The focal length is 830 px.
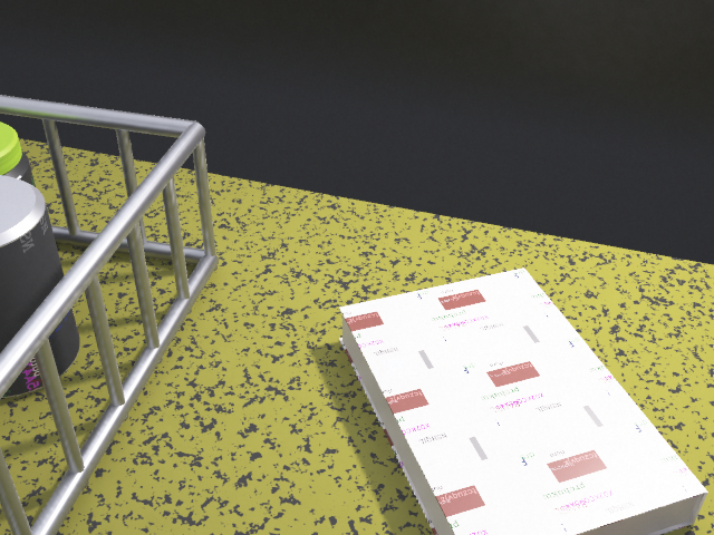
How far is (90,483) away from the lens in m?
0.437

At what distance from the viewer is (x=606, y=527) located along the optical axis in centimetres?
39.7

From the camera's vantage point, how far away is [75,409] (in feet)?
1.566

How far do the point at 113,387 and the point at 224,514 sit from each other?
0.307 ft

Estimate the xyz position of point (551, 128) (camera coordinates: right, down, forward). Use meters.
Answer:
(0.173, -0.123, 0.734)

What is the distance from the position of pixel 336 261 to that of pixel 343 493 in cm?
19.9

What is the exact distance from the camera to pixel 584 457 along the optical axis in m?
0.422

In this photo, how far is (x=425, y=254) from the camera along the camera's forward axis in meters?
0.600

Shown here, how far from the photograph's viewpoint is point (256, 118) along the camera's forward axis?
819 mm

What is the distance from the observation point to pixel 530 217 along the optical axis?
795 millimetres

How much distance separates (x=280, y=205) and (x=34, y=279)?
0.771 ft

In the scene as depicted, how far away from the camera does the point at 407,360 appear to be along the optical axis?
475 mm

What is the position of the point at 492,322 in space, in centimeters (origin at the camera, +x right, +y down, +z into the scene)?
(8.2, 3.3, 50.2)

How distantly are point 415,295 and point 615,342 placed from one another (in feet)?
0.436

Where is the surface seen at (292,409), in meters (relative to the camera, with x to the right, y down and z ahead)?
(-0.037, 0.082, 0.480)

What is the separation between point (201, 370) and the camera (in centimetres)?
50.4
